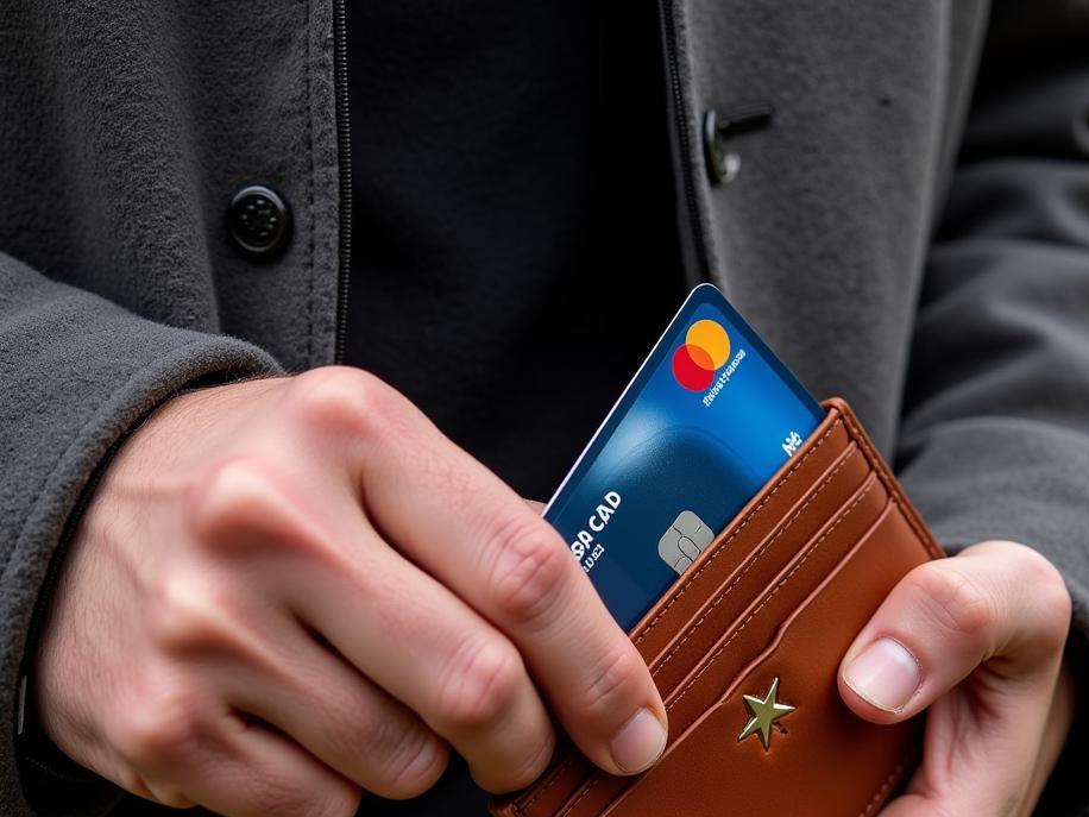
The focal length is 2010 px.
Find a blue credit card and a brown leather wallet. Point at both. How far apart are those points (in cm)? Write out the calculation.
Blue credit card: at (679, 454), depth ≈ 38.1 cm
Brown leather wallet: at (747, 709), depth ≈ 39.2 cm
Offset across the image ≈ 5.1 cm
Depth offset = 39.2 - 38.1 = 1.1 cm
Straight-line distance = √(offset across the image² + depth offset²) = √(5.1² + 1.1²) = 5.2 cm
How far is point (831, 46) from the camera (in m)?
0.47
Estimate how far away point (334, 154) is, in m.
0.40
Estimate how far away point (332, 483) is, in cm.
33.1
